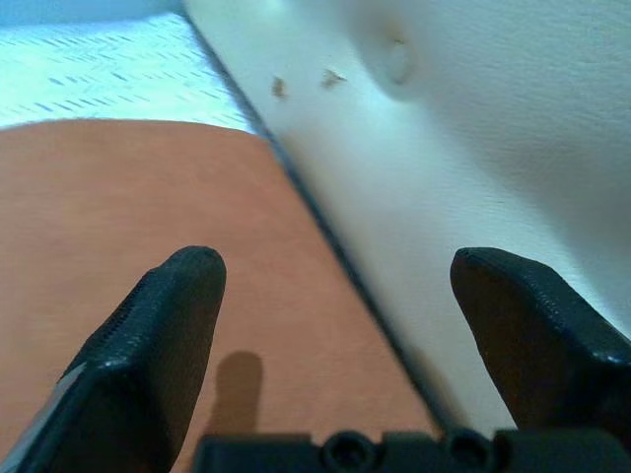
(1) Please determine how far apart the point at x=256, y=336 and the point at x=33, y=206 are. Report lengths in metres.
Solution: 0.158 m.
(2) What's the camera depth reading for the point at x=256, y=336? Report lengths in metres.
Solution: 0.178 m.
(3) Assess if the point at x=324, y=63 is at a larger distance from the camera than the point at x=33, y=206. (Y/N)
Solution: Y.
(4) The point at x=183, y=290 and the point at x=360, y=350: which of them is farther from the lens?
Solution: The point at x=360, y=350.
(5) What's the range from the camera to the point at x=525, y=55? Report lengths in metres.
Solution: 0.135 m.
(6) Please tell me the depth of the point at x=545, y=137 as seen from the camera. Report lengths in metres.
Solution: 0.134 m.
